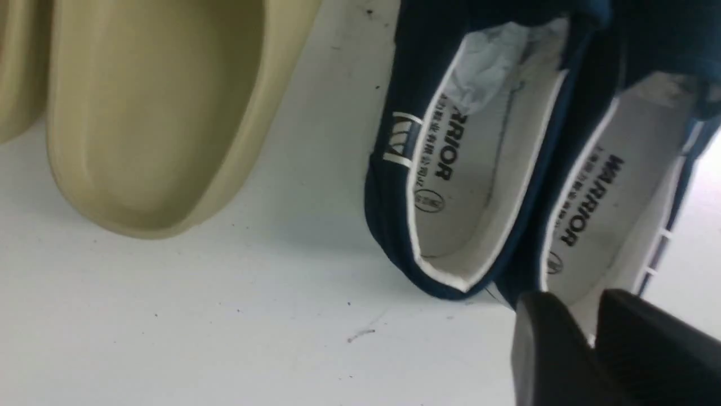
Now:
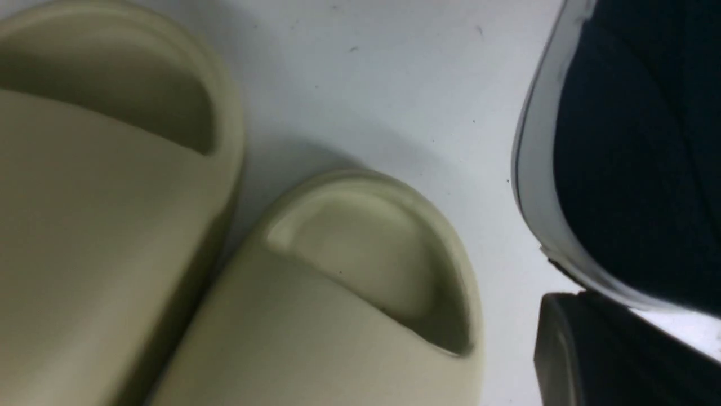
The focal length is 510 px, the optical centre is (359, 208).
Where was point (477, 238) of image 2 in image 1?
out of view
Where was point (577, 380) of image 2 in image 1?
on the gripper
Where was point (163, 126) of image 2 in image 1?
out of view
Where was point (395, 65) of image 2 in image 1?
out of view
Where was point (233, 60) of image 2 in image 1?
out of view
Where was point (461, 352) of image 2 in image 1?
out of view
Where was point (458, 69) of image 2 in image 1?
out of view
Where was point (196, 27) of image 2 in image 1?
out of view
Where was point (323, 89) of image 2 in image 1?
out of view
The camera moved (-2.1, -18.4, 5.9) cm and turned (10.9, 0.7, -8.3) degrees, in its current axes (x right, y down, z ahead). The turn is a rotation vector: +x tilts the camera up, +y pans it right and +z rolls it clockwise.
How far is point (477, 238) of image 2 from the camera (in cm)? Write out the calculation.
In image 1: out of view, so can't triangulate
Estimated depth ≈ 20.6 cm
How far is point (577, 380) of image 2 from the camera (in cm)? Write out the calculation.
In image 1: it moves with the camera, so can't triangulate
Estimated depth ≈ 8.0 cm
